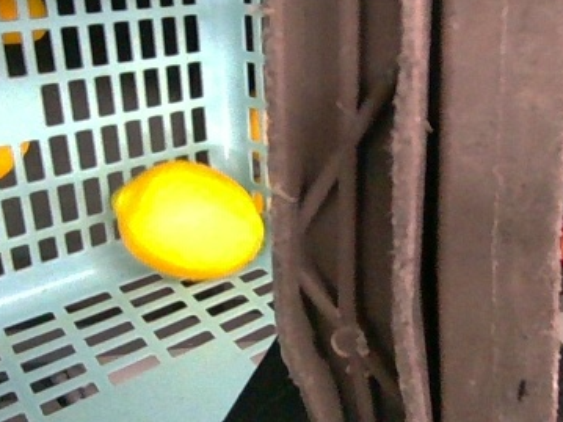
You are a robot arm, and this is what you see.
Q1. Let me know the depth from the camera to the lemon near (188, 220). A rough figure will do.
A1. About 33 centimetres.

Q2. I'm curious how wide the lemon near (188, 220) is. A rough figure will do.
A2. 7 centimetres or so.

